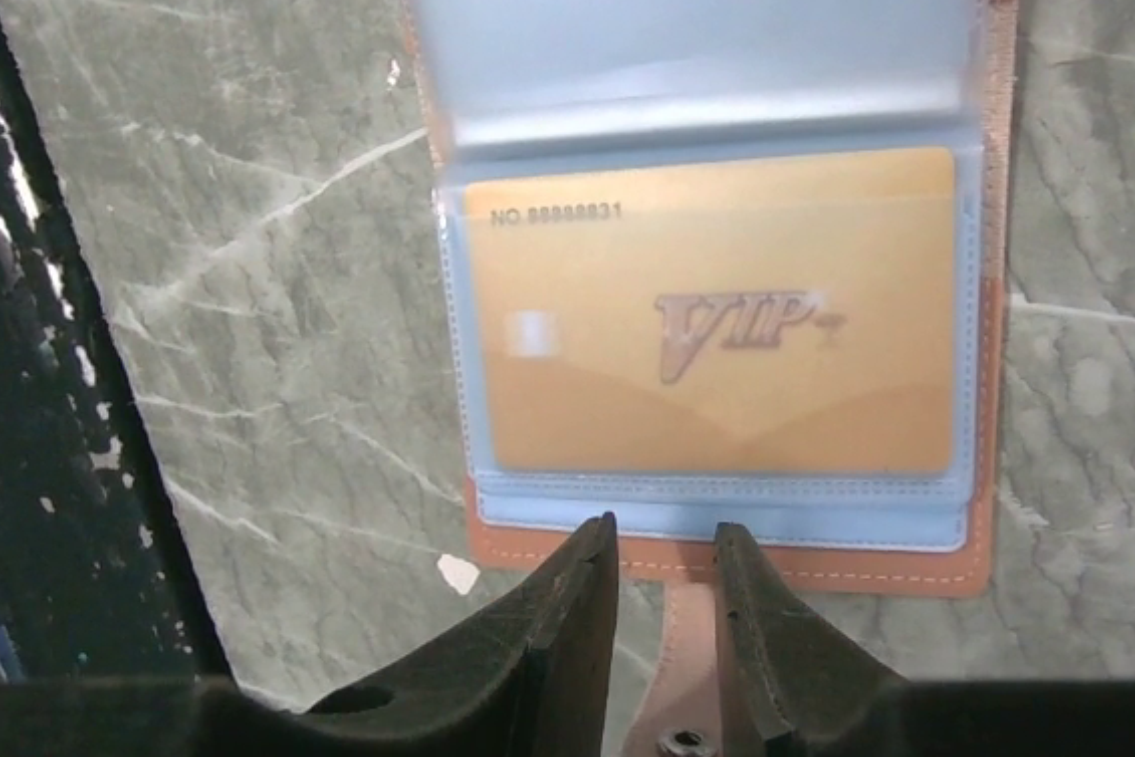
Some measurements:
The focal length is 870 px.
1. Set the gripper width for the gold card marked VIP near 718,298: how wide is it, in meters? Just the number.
0.05
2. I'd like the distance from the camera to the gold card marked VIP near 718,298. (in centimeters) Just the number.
15
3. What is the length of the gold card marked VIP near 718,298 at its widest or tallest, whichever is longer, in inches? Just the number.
3
